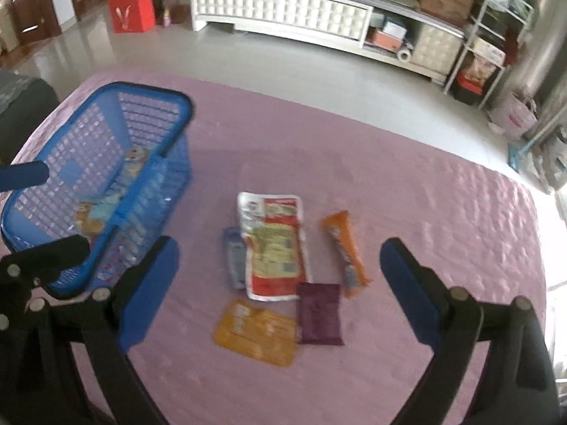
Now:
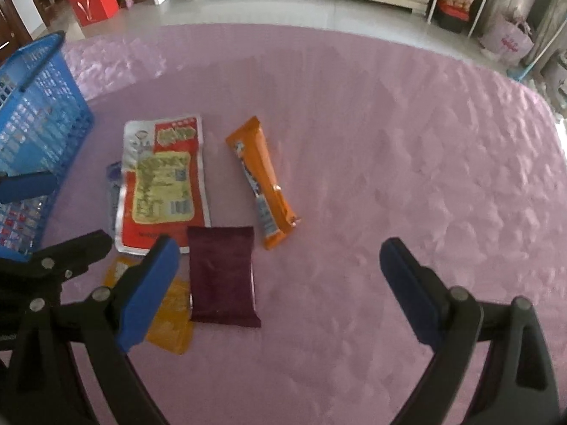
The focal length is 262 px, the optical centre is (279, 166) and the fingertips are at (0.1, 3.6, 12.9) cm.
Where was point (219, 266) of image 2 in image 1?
[319, 309]
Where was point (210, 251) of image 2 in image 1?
[314, 299]
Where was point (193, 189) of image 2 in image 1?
[298, 255]
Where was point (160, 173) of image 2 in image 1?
[272, 241]
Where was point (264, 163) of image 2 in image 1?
[352, 244]
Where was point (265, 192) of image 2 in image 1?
[354, 263]
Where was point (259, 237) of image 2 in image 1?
[344, 291]
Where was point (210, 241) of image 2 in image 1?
[313, 292]
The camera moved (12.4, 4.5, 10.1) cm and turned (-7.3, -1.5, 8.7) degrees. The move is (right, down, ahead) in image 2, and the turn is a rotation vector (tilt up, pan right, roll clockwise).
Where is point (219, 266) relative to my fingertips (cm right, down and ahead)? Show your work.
In image 1: (319, 309)
Lens distortion: too large to triangulate
Depth ≈ 18.8 cm
Right of the camera ≈ -4.6 cm
Down from the camera ≈ 7.7 cm
Offset = (right, down, depth) − fingertips = (-4.6, 7.7, 18.8) − (0.1, 3.6, 12.9) = (-4.7, 4.1, 5.9) cm
Between the fingers? no
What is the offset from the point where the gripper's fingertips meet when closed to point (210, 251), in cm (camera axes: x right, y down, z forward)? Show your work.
In image 1: (314, 299)
Lens distortion: too large to triangulate
Depth ≈ 19.3 cm
Right of the camera ≈ -5.4 cm
Down from the camera ≈ 6.7 cm
Offset = (right, down, depth) − fingertips = (-5.4, 6.7, 19.3) − (0.1, 3.6, 12.9) = (-5.5, 3.1, 6.4) cm
Between the fingers? no
